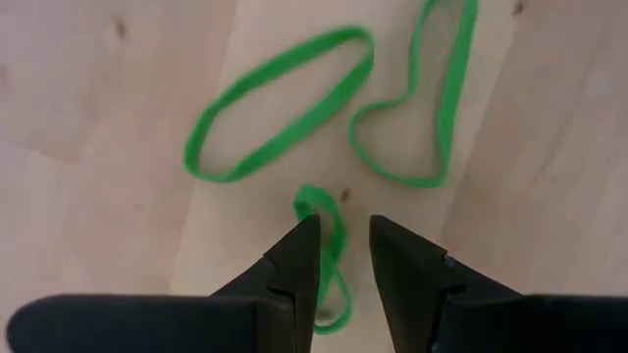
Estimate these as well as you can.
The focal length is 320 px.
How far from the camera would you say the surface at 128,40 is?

4.7 inches

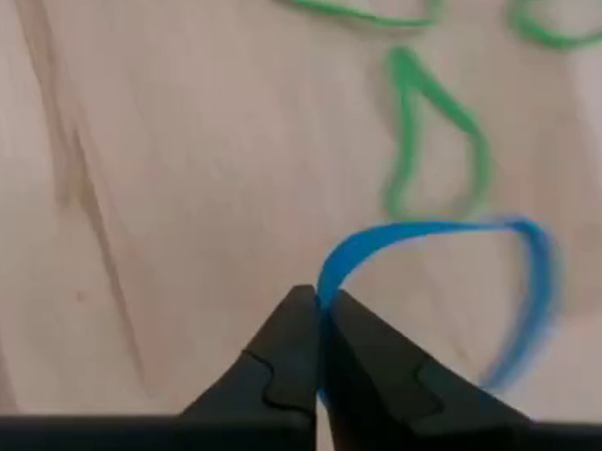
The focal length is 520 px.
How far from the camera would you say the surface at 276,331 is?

3.2 inches

